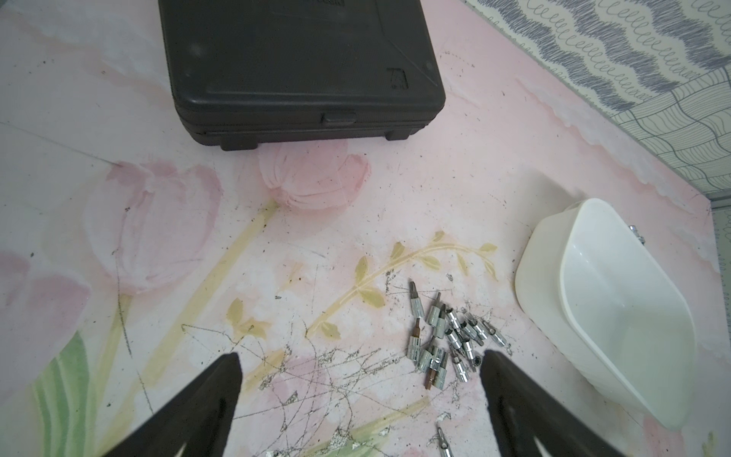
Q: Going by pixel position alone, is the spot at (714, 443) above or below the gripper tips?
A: In the picture, the spot at (714, 443) is below the gripper tips.
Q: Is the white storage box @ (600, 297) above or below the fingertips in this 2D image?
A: In the 2D image, the white storage box @ (600, 297) is above the fingertips.
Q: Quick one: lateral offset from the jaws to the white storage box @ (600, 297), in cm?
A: Approximately 34.8 centimetres right.
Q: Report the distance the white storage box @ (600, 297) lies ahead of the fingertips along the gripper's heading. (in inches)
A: Looks like 8.8 inches.
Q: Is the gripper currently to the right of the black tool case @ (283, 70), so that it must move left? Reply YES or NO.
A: YES.
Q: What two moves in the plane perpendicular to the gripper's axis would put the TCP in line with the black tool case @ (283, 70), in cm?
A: Move the gripper 5.8 centimetres left and 9.6 centimetres up.
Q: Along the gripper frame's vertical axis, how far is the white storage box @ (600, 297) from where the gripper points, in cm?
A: Shift 17.1 centimetres down.
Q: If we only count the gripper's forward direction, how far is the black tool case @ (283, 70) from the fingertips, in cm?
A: Around 15.5 centimetres to go.
